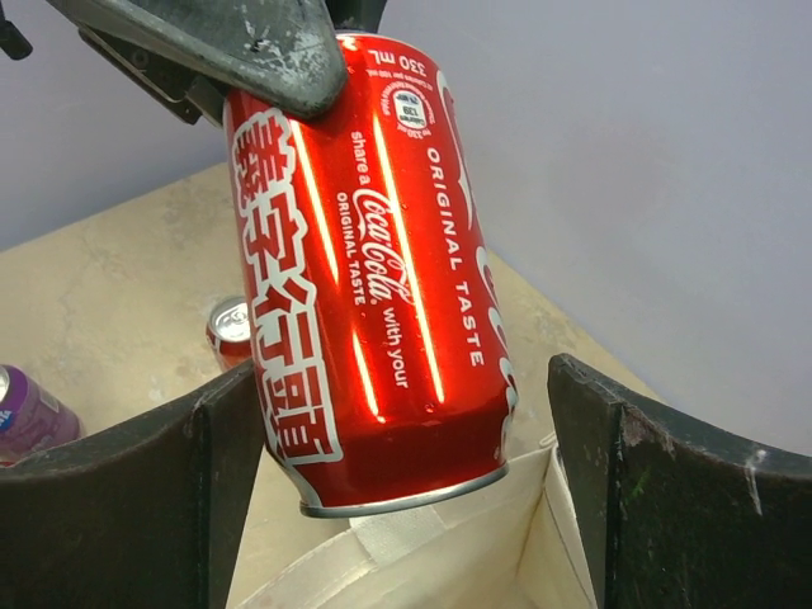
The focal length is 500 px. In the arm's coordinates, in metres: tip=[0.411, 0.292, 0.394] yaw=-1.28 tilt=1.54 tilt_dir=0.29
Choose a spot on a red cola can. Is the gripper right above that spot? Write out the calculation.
Red cola can: pixel (385, 373)
Where the gripper would land: (410, 364)
Error right in the image ≈ -0.009 m
Error up in the image ≈ -0.026 m
Image right, in the arm's axes = (cos(yaw), sin(yaw)) = (cos(-1.28), sin(-1.28)) = (0.287, -0.958)
Image up, in the arm's axes = (-sin(yaw), cos(yaw)) = (0.958, 0.287)
Move = error right × image right + error up × image up = -0.009 × (0.287, -0.958) + (-0.026) × (0.958, 0.287) = (-0.027, 0.001) m
New position = tip + move = (0.411, 0.292) + (-0.027, 0.001) = (0.384, 0.293) m
Distance to move = √((-0.027)² + 0.001²) = 0.027 m
Lined up (within 0.02 m)? 0.027 ≥ 0.02, so no
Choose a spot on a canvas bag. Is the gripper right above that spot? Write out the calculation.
Canvas bag: pixel (497, 546)
Where the gripper would land: (410, 364)
Error right in the image ≈ 0.064 m
Error up in the image ≈ -0.018 m
Image right, in the arm's axes = (cos(yaw), sin(yaw)) = (cos(-1.28), sin(-1.28)) = (0.287, -0.958)
Image up, in the arm's axes = (-sin(yaw), cos(yaw)) = (0.958, 0.287)
Move = error right × image right + error up × image up = 0.064 × (0.287, -0.958) + (-0.018) × (0.958, 0.287) = (0.001, -0.066) m
New position = tip + move = (0.411, 0.292) + (0.001, -0.066) = (0.412, 0.226) m
Distance to move = √(0.001² + (-0.066)²) = 0.066 m
Lined up (within 0.02 m)? 0.066 ≥ 0.02, so no
